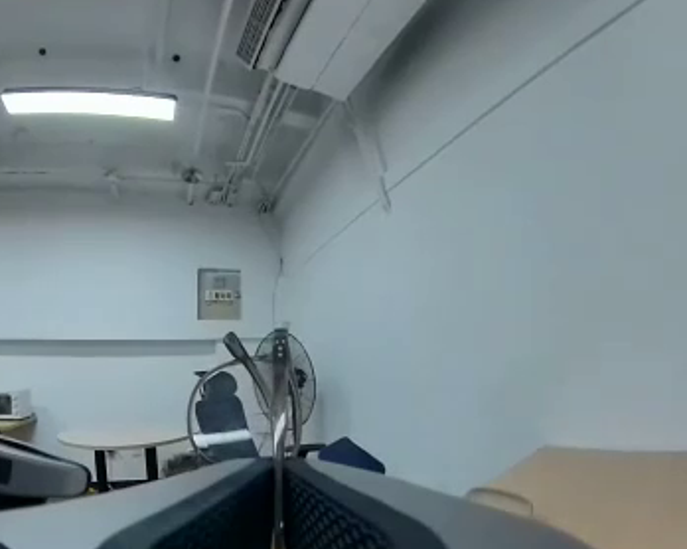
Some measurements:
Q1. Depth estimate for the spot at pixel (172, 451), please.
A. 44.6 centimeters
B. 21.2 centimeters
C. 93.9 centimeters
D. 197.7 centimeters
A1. D

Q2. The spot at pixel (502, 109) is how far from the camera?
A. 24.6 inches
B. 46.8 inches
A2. B

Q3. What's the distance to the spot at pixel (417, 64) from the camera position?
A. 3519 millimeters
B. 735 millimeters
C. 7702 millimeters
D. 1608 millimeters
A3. D

